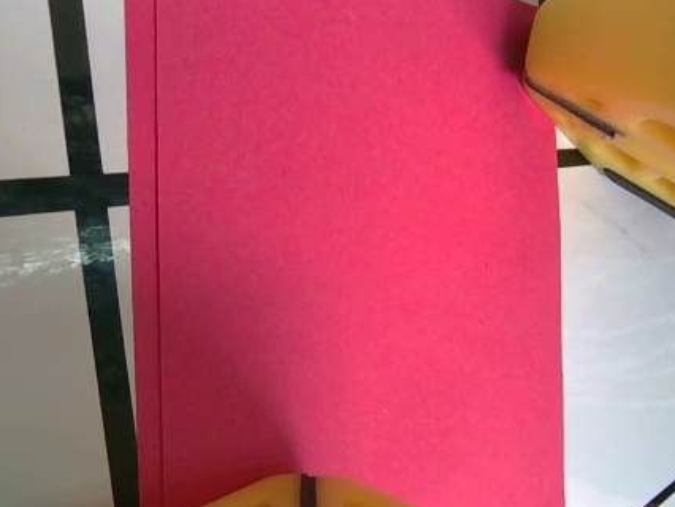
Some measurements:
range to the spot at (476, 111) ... 12cm
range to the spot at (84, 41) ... 7cm
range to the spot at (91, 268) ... 7cm
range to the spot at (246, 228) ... 9cm
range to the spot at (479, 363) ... 12cm
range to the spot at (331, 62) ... 10cm
